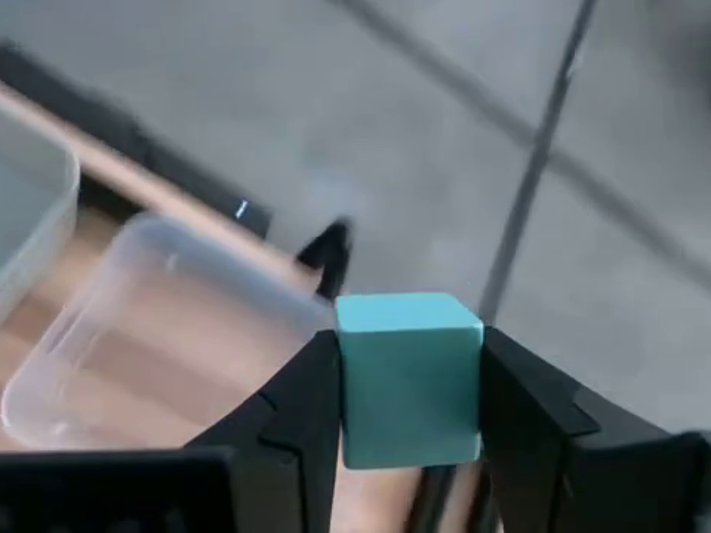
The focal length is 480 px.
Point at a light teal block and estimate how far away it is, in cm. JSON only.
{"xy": [411, 335], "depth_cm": 9.0}
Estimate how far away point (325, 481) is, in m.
0.08
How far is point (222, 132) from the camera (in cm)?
131.8
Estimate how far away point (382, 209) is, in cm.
148.5
